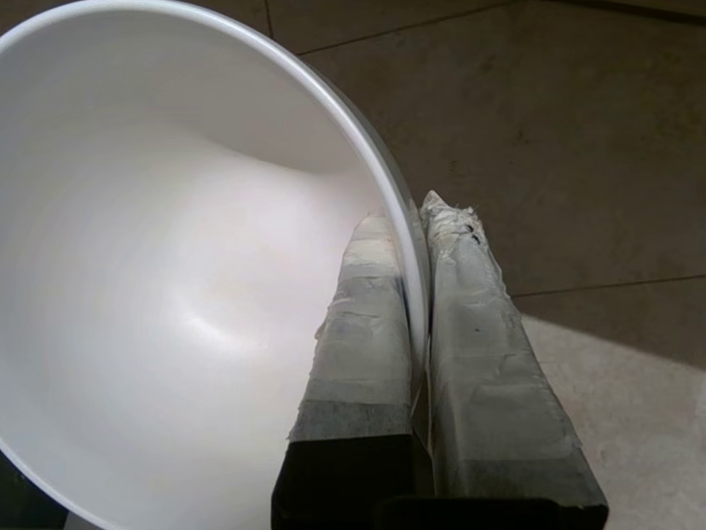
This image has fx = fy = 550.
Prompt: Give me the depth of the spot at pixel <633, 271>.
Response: 0.605 metres

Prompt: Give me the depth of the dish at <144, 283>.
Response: 0.167 metres

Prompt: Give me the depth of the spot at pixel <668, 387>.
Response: 0.602 metres

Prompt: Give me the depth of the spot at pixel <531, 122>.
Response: 0.629 metres

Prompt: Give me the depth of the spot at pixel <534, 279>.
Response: 0.640 metres

